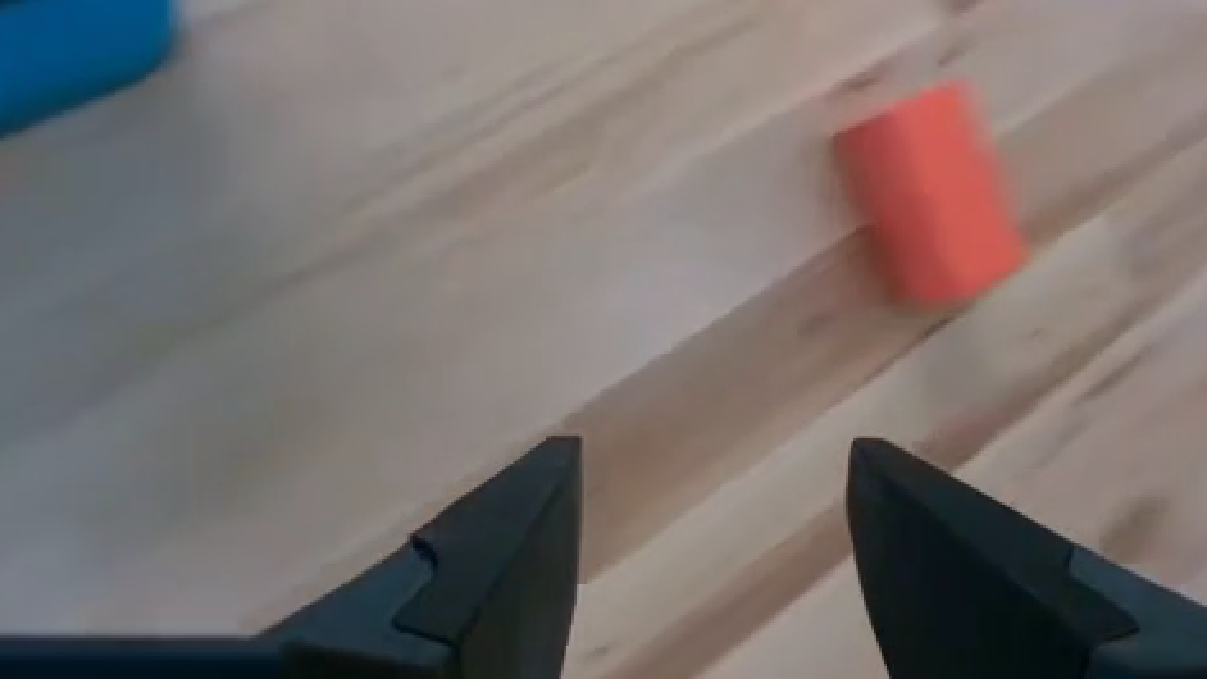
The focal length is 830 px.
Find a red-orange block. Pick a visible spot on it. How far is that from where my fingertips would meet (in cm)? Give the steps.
Where the fingertips would meet: pixel (730, 481), depth ≈ 11.0 cm
Red-orange block: pixel (918, 160), depth ≈ 24.5 cm
Forward = object depth - fingertip depth = 24.5 - 11.0 = 13.5 cm
Right of the fingertips ≈ 6.8 cm
Down from the fingertips ≈ -7.1 cm
Total distance = √(forward² + right² + down²) = √(13.5² + 6.8² + (-7.1)²) = 16.7 cm
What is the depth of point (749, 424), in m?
0.256
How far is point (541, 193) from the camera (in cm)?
23.6
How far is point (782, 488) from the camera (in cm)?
25.9
